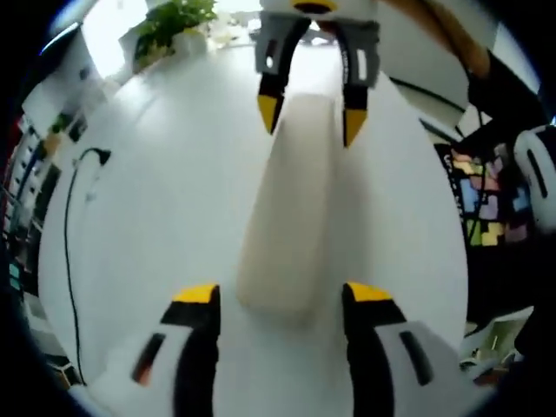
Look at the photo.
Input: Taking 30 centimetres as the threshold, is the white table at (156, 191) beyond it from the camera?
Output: No.
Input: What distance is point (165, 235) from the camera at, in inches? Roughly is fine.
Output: Close to 6 inches.
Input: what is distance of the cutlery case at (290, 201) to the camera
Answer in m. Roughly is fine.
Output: 0.14 metres, roughly.
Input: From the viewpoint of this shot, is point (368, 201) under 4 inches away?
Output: No.
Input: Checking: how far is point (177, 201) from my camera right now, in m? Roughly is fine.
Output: Approximately 0.17 metres.
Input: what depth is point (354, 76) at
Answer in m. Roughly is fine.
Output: It's about 0.11 metres away.
